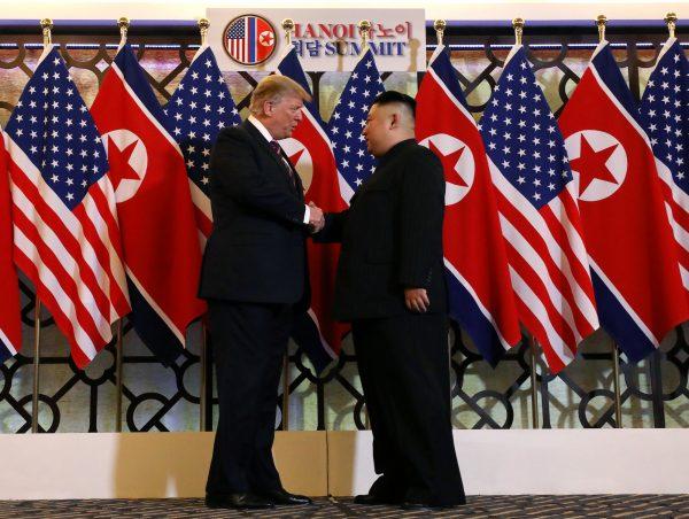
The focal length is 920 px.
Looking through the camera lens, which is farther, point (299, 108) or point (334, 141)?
point (334, 141)

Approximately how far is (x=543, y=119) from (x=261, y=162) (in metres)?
1.42

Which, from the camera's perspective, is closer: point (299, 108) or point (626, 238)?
point (299, 108)

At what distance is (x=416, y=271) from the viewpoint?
2.99 meters

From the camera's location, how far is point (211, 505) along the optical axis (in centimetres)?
302

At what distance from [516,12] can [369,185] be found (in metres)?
1.48

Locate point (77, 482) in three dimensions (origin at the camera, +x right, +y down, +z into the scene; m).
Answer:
(-1.06, 0.89, 3.64)

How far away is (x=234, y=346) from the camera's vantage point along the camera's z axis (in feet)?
10.1

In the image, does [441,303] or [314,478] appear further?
[314,478]

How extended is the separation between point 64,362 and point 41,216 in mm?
696

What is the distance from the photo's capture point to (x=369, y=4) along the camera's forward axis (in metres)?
4.25

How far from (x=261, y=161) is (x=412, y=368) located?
881mm

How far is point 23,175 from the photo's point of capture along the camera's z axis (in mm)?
3814

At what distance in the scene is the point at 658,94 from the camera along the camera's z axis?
4.00 meters

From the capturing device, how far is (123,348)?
4.05m

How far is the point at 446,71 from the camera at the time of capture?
13.1 ft

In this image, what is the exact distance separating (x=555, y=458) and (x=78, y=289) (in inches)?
81.3

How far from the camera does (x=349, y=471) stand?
3684 millimetres

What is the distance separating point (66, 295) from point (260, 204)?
1150 mm

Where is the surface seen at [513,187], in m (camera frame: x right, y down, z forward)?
(0.73, -0.31, 3.93)

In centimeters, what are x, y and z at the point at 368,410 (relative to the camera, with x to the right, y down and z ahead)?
(9, 55, 332)
